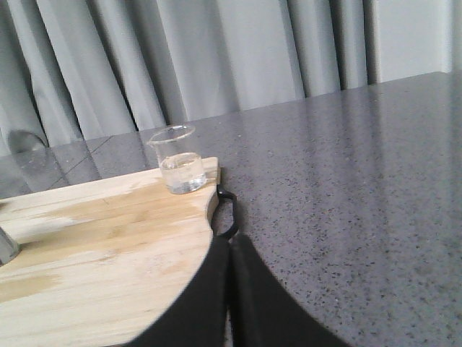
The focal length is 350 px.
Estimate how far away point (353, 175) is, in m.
0.362
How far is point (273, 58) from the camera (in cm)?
69.6
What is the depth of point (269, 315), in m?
0.072
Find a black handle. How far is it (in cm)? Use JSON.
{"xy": [224, 194], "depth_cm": 35.9}
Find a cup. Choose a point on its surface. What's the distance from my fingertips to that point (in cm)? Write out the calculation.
Where the fingertips would meet: pixel (235, 262), depth: about 11.7 cm
Cup: pixel (178, 158), depth: about 35.5 cm
Forward = object depth - fingertip depth = 35.5 - 11.7 = 23.8 cm
Right of the fingertips: about -5.6 cm
Down from the fingertips: about -3.9 cm
Total distance = sqrt(forward^2 + right^2 + down^2) = sqrt(23.8^2 + (-5.6)^2 + (-3.9)^2) = 24.8 cm
